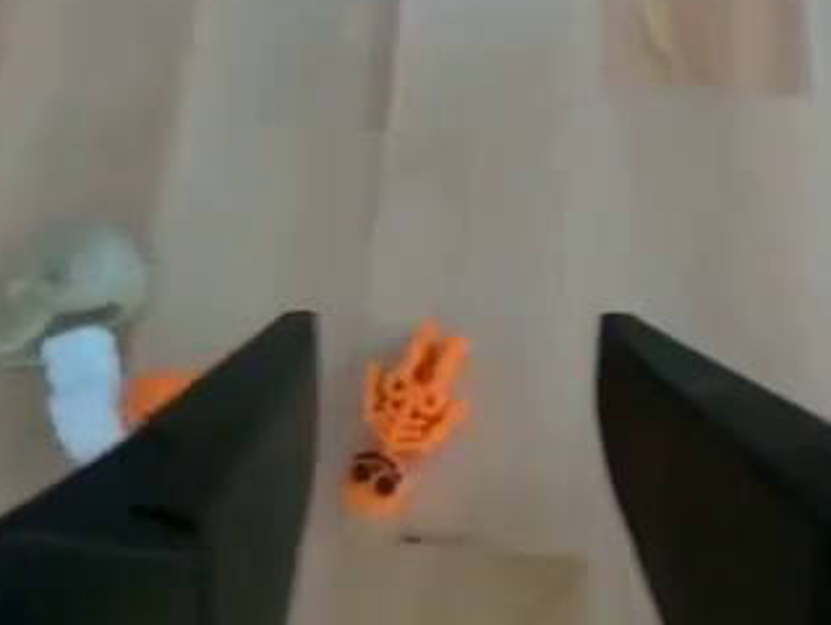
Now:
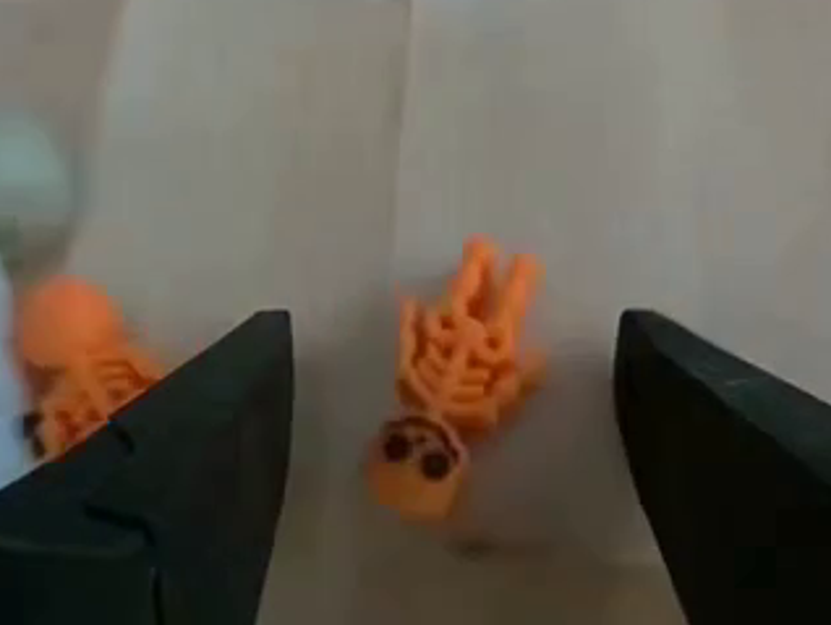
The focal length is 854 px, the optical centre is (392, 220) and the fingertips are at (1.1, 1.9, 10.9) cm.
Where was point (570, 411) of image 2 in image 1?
[489, 444]
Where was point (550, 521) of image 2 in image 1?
[471, 520]
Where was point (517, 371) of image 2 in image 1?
[446, 420]
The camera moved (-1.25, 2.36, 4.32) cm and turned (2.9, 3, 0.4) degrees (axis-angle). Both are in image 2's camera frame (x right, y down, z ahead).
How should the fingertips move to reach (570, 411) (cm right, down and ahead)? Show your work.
Same point in image 1: (489, 444)
Lens distortion: small
Corrected for the turn = (489, 444) rotated by (-2.9, -3, -0.4) degrees = (447, 489)
Shift in x = 447 - 570 = -123 px
Pixels from centre = 447 - 392 = 55 px
Depth = (focal length * move right - pixels from centre * move ahead) / shift = (854 * (-1.25) - 55 * 4.32) / (-123) = (-1067.5 - 237.6) / (-123) = -1305.1 / (-123) = 10.6 cm
Right of the camera = (x - centre x) * depth / focal length = (570 - 392) * 10.6 / 854 = 2.2 cm
Down from the camera = (y - centre y) * depth / focal length = (411 - 220) * 10.6 / 854 = 2.4 cm
Offset = (right, down, depth) - fingertips = (2.2, 2.4, 10.6) - (1.1, 1.9, 10.9) = (1.1, 0.5, -0.3) cm
Would the fingertips close on that exact spot? yes
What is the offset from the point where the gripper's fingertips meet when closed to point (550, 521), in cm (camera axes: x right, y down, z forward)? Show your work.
Same point in image 1: (471, 520)
Lens distortion: small
Corrected for the turn = (471, 520) rotated by (-2.9, -3, -0.4) degrees = (429, 568)
Shift in x = 429 - 550 = -121 px
Pixels from centre = 429 - 392 = 37 px
Depth = (focal length * move right - pixels from centre * move ahead) / shift = (854 * (-1.25) - 37 * 4.32) / (-121) = (-1067.5 - 159.84) / (-121) = -1227.34 / (-121) = 10.1 cm
Right of the camera = (x - centre x) * depth / focal length = (550 - 392) * 10.1 / 854 = 1.9 cm
Down from the camera = (y - centre y) * depth / focal length = (521 - 220) * 10.1 / 854 = 3.6 cm
Offset = (right, down, depth) - fingertips = (1.9, 3.6, 10.1) - (1.1, 1.9, 10.9) = (0.8, 1.7, -0.8) cm
Would the fingertips close on that exact spot? maybe
